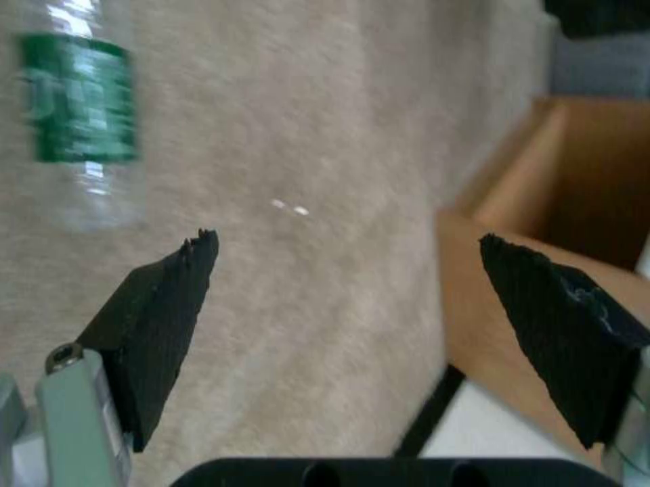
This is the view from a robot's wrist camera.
Relative to the camera, the spot at pixel (313, 416) sits at a depth of 47.8 centimetres.
Of the spot at pixel (500, 392) and the spot at pixel (274, 429), the one in front from the camera's view is the spot at pixel (274, 429).
When the spot at pixel (281, 423) and the spot at pixel (145, 214) are compared by distance to the camera, the closer is the spot at pixel (145, 214).
The photo places the spot at pixel (185, 207) at a depth of 29.5 centimetres.
The distance between the lens and the spot at pixel (326, 354) is 46.8 centimetres.
